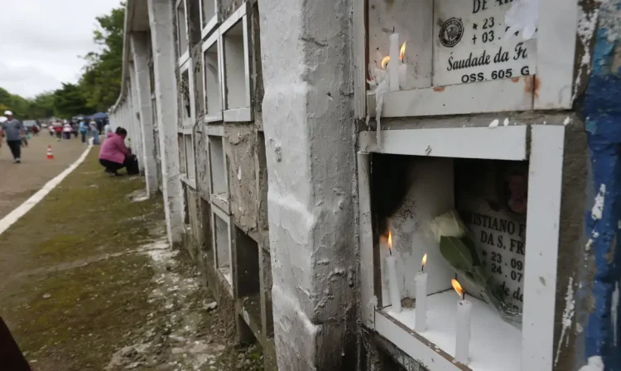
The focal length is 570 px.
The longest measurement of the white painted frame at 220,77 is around 1.5 feet.
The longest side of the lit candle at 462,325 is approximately 0.6 feet.
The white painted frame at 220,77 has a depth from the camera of 8.8 feet.
